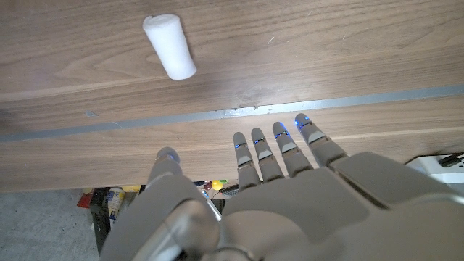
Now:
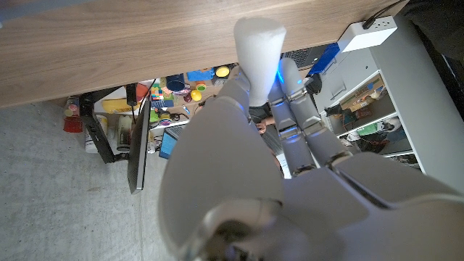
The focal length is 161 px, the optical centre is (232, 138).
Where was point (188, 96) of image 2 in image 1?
[209, 185]
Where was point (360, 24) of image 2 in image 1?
[435, 159]
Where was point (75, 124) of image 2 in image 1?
[89, 200]
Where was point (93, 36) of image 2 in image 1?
[111, 152]
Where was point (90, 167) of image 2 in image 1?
[88, 248]
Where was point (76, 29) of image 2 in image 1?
[95, 147]
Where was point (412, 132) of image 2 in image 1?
out of view
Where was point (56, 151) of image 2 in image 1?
[58, 230]
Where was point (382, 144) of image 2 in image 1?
out of view
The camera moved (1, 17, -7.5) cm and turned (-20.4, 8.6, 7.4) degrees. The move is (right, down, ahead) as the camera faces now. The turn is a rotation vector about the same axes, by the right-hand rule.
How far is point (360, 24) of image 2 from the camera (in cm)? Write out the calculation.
In image 1: (435, 159)
Lens distortion: small, but non-square pixels can throw off triangulation
Depth ≈ 51.3 cm
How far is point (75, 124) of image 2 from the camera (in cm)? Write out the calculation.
In image 1: (89, 200)
Lens distortion: small, but non-square pixels can throw off triangulation
Depth ≈ 83.0 cm
